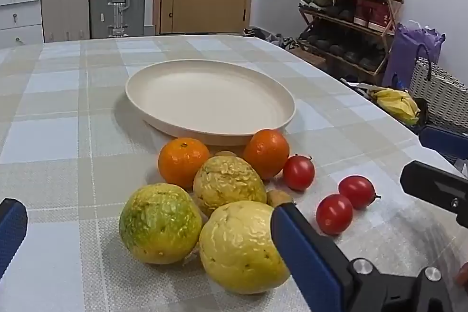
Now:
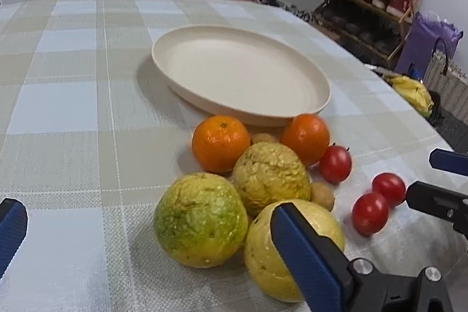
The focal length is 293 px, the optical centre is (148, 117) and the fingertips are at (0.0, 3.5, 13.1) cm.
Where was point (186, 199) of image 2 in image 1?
[141, 201]
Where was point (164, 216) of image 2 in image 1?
[125, 217]
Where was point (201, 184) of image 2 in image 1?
[155, 189]
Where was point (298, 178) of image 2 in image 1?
[249, 183]
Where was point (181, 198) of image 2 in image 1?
[137, 201]
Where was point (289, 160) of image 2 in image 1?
[239, 168]
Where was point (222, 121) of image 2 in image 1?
[183, 141]
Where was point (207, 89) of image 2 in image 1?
[175, 117]
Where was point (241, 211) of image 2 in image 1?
[192, 212]
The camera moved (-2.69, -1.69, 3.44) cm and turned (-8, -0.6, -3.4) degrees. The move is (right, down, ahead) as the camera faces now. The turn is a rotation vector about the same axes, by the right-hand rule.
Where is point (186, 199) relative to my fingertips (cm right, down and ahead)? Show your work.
In image 1: (141, 201)
Lens distortion: small
Corrected for the turn = (141, 201) rotated by (8, 0.6, 3.4) degrees = (141, 158)
Parallax in x = 141 - 186 = -45 px
Pixels from centre = 141 - 148 = -7 px
Depth = (focal length × move right - pixels from centre × move ahead) / parallax = (293 × (-2.69) - (-7) × 3.44) / (-45) = (-788.17 - (-24.08)) / (-45) = -764.09 / (-45) = 17.0 cm
Right of the camera ≈ 2.3 cm
Down from the camera ≈ 4.9 cm
From the fingertips = (right, down, depth) - fingertips = (2.3, 4.9, 17.0) - (0.0, 3.5, 13.1) = (2.3, 1.4, 3.9) cm
Between the fingers? no
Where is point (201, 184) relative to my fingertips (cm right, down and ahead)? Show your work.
In image 1: (155, 189)
Lens distortion: small
Corrected for the turn = (155, 189) rotated by (8, 0.6, 3.4) degrees = (155, 147)
Parallax in x = 155 - 201 = -46 px
Pixels from centre = 155 - 148 = 7 px
Depth = (focal length × move right - pixels from centre × move ahead) / parallax = (293 × (-2.69) - 7 × 3.44) / (-46) = (-788.17 - 24.08) / (-46) = -812.25 / (-46) = 17.7 cm
Right of the camera ≈ 3.3 cm
Down from the camera ≈ 4.2 cm
From the fingertips = (right, down, depth) - fingertips = (3.3, 4.2, 17.7) - (0.0, 3.5, 13.1) = (3.3, 0.7, 4.6) cm
Between the fingers? no
